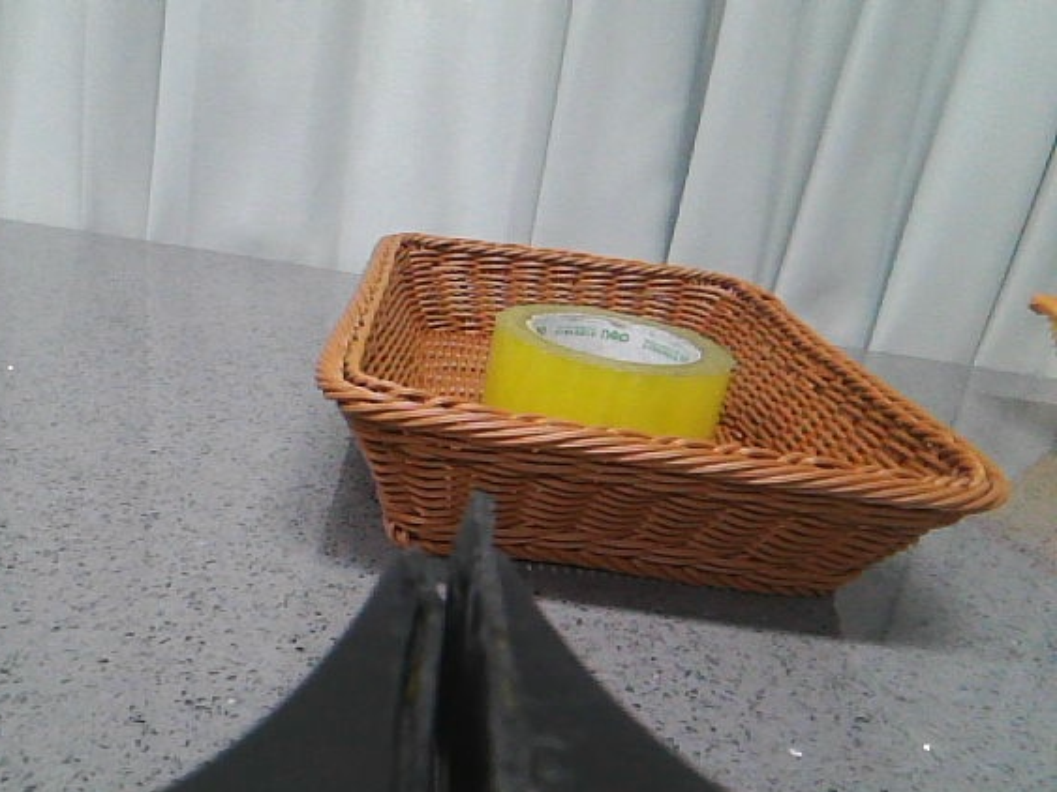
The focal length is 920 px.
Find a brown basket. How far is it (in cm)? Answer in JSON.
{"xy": [825, 470], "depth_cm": 29.6}
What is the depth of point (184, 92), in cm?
72.9
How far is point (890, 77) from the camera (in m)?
0.73
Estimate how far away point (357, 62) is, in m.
0.72
